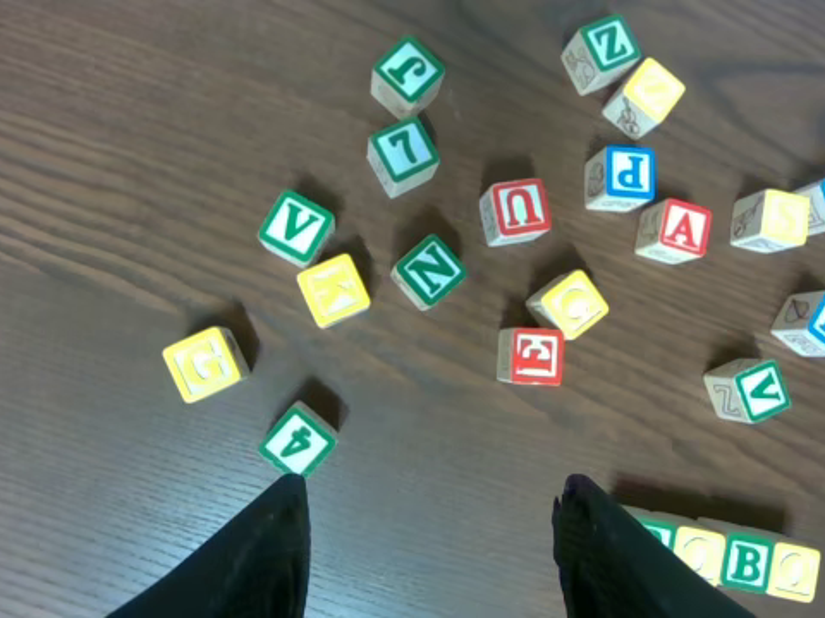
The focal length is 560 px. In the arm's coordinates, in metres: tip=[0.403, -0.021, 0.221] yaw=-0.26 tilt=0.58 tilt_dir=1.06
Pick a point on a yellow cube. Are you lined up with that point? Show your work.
Yellow cube: pixel (334, 292)
Spot straight below the gripper: (360, 409)
Error right in the picture ≈ -0.016 m
Error up in the picture ≈ 0.062 m
Picture right, in the arm's axes = (cos(yaw), sin(yaw)) = (cos(-0.26), sin(-0.26)) = (0.966, -0.257)
Picture up, in the arm's axes = (-sin(yaw), cos(yaw)) = (0.257, 0.966)
Move = error right * picture right + error up * picture up = -0.016 * (0.966, -0.257) + 0.062 * (0.257, 0.966) = (0.000, 0.064) m
New position = tip + move = (0.403, -0.021) + (0.000, 0.064) = (0.403, 0.043) m
Length of the move = sqrt(0.000^2 + 0.064^2) = 0.064 m
Lined up (within 0.02 m)? 0.064 >= 0.02, so no
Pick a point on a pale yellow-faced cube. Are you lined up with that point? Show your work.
Pale yellow-faced cube: pixel (568, 306)
Spot straight below the gripper: (360, 409)
Error right in the picture ≈ 0.112 m
Error up in the picture ≈ 0.059 m
Picture right, in the arm's axes = (cos(yaw), sin(yaw)) = (cos(-0.26), sin(-0.26)) = (0.966, -0.257)
Picture up, in the arm's axes = (-sin(yaw), cos(yaw)) = (0.257, 0.966)
Move = error right * picture right + error up * picture up = 0.112 * (0.966, -0.257) + 0.059 * (0.257, 0.966) = (0.123, 0.028) m
New position = tip + move = (0.403, -0.021) + (0.123, 0.028) = (0.526, 0.007) m
Length of the move = sqrt(0.123^2 + 0.028^2) = 0.126 m
Lined up (within 0.02 m)? 0.126 >= 0.02, so no
